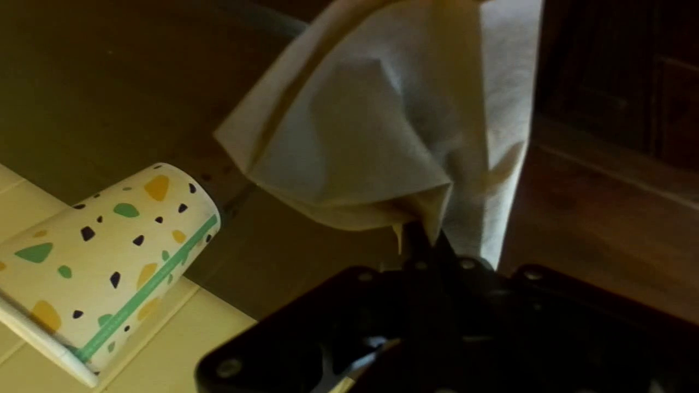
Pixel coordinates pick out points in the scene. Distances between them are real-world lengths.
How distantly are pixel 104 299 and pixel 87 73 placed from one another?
13.4 centimetres

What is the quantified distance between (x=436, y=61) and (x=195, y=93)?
0.125 metres

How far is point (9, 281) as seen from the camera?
0.174 metres

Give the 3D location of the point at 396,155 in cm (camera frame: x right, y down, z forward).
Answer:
(1.6, -1.5, 14.3)

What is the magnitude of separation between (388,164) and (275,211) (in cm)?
11.0

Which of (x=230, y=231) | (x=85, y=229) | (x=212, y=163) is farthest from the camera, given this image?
(x=230, y=231)

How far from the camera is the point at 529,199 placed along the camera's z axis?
0.146 m

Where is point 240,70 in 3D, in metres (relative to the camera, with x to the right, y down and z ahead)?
(-0.049, -0.056, 0.175)

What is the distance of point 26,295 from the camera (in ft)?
0.569

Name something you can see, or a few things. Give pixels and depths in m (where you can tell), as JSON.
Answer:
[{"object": "patterned paper cup", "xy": [114, 262], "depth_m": 0.201}, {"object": "creased cloth", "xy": [371, 131]}]

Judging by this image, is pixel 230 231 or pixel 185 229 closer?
pixel 185 229

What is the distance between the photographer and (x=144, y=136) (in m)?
0.251

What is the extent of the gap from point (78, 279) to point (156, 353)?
7.00 inches

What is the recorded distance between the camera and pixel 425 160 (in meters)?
0.142

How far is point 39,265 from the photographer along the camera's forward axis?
0.182m

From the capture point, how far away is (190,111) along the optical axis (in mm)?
212

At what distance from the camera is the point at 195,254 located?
25.0 centimetres

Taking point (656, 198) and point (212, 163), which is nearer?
point (656, 198)
